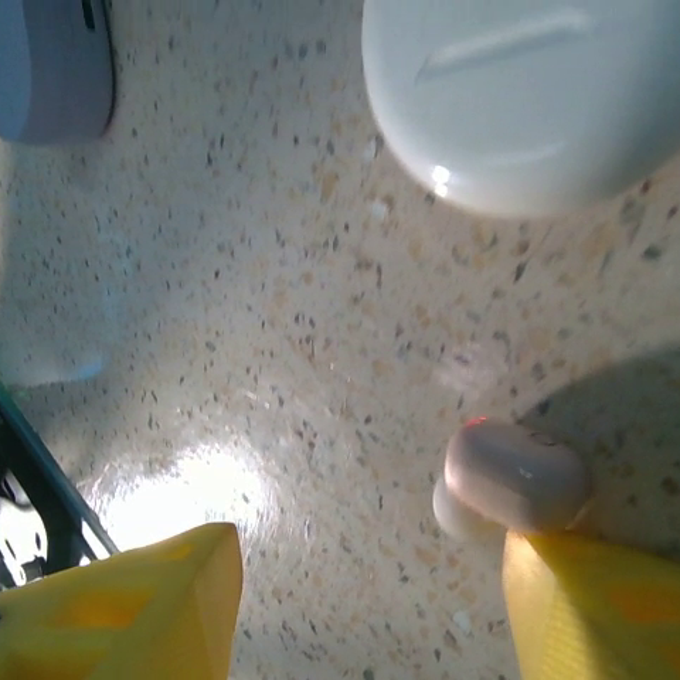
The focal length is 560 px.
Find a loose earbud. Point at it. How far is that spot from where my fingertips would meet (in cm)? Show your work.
Where the fingertips would meet: pixel (371, 551), depth ~ 9.3 cm
Loose earbud: pixel (513, 479), depth ~ 8.2 cm
Forward = object depth - fingertip depth = 8.2 - 9.3 = -1.1 cm
Right of the fingertips ~ 2.1 cm
Down from the fingertips ~ -1.5 cm
Total distance = sqrt(forward**2 + right**2 + down**2) = sqrt((-1.1)**2 + 2.1**2 + (-1.5)**2) = 2.8 cm
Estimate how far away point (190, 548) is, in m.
0.080
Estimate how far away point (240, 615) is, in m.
0.161
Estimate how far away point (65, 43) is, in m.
0.143
